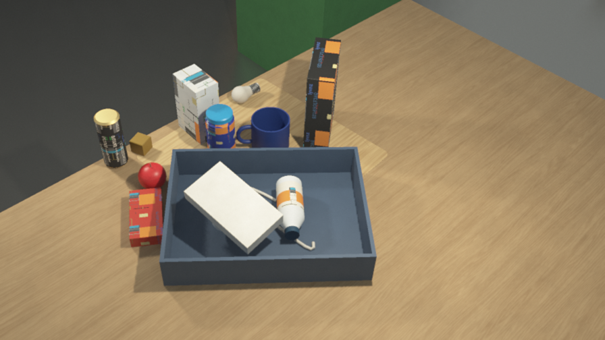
Is distance camera to the block at x=140, y=144 smaller than 0.8 m?
Answer:
no
From the camera's point of view, is the spot at x=196, y=203 or the mug at x=269, y=123 farther away?
Answer:
the mug at x=269, y=123
Is it the bottle at x=290, y=205 or the spot at x=420, y=158 that's farther from the camera?
Answer:
the spot at x=420, y=158
In the actual world, the spot at x=249, y=197 is how far from the bottle at x=290, y=205 in m?
Answer:
0.09 m
In this picture, how far from the camera is the box at x=321, y=92 in m?
Answer:
1.38 m
Out of the spot at x=132, y=112 and the spot at x=165, y=236, which one is the farther away?
Answer:
the spot at x=132, y=112
how far away is the spot at x=243, y=212 from the camera in this shot
Measure in m.
Answer:
1.25 m
What is the distance between the camera and the spot at x=249, y=88 in m?
Answer:
1.61 m
